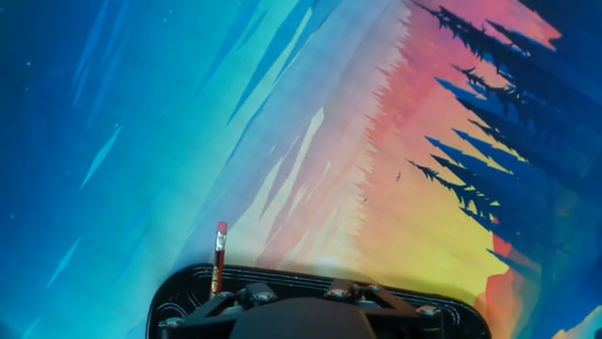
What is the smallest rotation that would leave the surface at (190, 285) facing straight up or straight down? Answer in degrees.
10

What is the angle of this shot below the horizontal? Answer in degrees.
84

